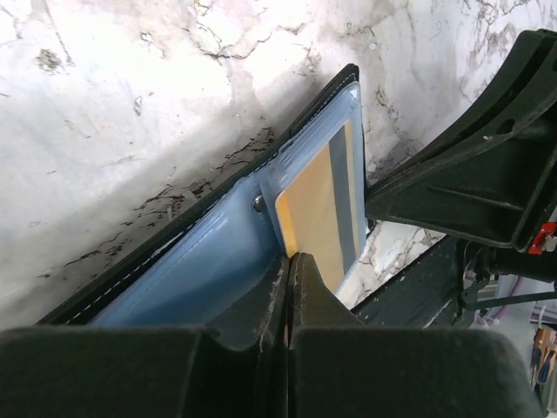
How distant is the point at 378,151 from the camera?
222 millimetres

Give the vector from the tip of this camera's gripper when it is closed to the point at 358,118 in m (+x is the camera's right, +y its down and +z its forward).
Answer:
(0.028, -0.059, 0.010)

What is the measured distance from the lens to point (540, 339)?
0.707 metres

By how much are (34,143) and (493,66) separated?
365 millimetres

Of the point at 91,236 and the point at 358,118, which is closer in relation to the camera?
the point at 91,236

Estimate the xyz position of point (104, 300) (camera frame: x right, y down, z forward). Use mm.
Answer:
(-50, 26, 112)

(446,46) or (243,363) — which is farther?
(446,46)

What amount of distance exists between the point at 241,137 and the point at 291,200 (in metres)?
0.037

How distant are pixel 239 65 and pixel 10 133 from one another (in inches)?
3.09

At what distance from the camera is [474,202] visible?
18.9 cm

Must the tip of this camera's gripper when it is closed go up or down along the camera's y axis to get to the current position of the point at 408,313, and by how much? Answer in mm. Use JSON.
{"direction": "down", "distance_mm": 62}

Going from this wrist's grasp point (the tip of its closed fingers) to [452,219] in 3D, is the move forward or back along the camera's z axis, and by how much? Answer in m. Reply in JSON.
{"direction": "forward", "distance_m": 0.046}

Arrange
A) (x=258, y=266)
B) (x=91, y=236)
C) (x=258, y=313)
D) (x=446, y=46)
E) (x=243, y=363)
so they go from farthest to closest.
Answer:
(x=446, y=46)
(x=258, y=266)
(x=91, y=236)
(x=258, y=313)
(x=243, y=363)

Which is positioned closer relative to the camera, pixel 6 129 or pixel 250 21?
pixel 6 129

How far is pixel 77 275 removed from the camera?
12.1 centimetres

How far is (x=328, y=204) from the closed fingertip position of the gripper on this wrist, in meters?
0.028

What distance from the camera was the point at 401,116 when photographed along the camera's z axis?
235mm

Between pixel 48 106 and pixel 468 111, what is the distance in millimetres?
186

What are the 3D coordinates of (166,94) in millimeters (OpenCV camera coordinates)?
(-37, -38, 131)

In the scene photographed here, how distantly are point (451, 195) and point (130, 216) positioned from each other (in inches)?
5.95

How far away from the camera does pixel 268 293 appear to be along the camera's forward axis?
0.328 feet

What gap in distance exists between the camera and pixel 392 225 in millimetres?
250

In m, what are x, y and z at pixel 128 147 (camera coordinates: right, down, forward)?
(-0.048, -0.020, 0.125)

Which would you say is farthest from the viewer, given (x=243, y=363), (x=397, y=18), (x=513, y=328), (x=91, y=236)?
(x=513, y=328)

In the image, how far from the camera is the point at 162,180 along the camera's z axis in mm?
134

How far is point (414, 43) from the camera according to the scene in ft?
0.761

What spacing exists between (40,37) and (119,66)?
0.020 meters
